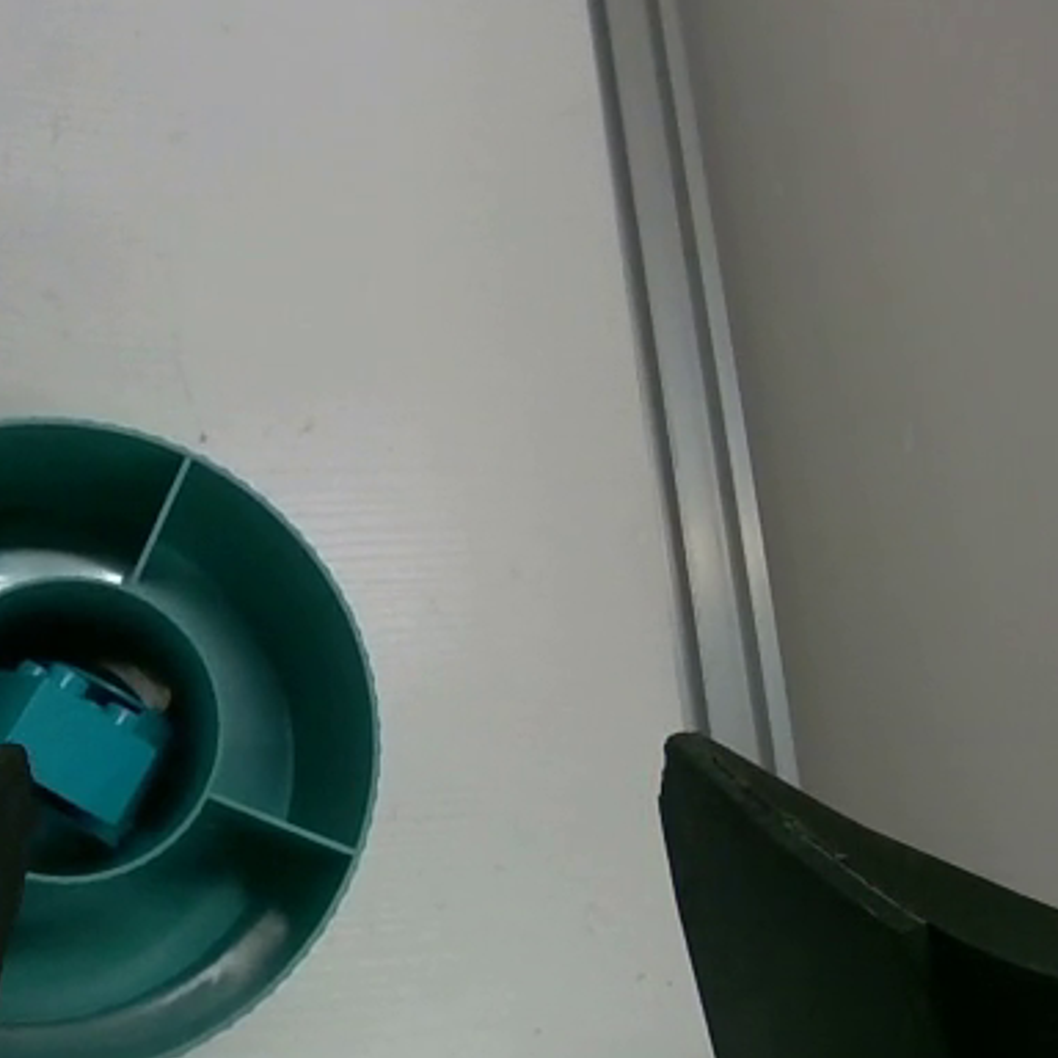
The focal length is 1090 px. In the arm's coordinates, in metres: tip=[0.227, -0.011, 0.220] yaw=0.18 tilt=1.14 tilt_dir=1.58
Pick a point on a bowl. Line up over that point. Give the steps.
Bowl: at (276, 626)
Going straight down, the gripper lands at: (221, 802)
Error right in the picture ≈ 0.027 m
Error up in the picture ≈ 0.052 m
Picture right, in the arm's axes = (cos(yaw), sin(yaw)) = (cos(0.18), sin(0.18)) = (0.984, 0.179)
Picture up, in the arm's axes = (-sin(yaw), cos(yaw)) = (-0.179, 0.984)
Move = error right * picture right + error up * picture up = 0.027 * (0.984, 0.179) + 0.052 * (-0.179, 0.984) = (0.017, 0.056) m
New position = tip + move = (0.227, -0.011) + (0.017, 0.056) = (0.244, 0.045) m
Distance to move = sqrt(0.017^2 + 0.056^2) = 0.059 m
Lined up before moving (within 0.02 m)? 0.059 >= 0.02, so no
